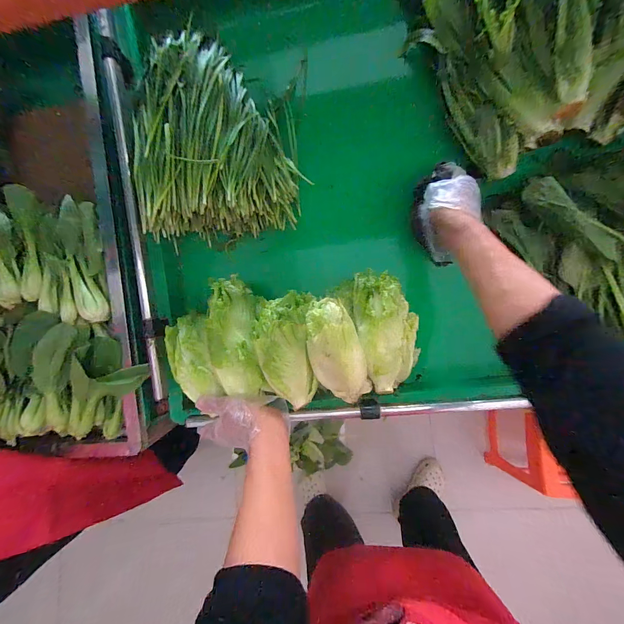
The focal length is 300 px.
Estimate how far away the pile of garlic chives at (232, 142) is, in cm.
51.7
